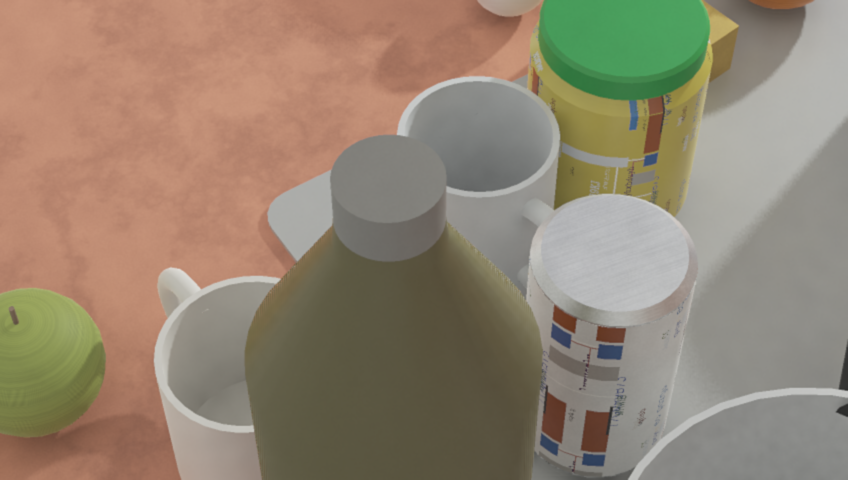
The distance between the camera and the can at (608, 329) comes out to 62 cm.
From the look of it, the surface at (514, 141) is 77 cm from the camera.
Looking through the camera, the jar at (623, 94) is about 71 cm away.
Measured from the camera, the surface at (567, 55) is 72 cm away.
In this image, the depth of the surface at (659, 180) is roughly 76 cm.
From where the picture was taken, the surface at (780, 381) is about 75 cm away.
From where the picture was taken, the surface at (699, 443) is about 64 cm away.
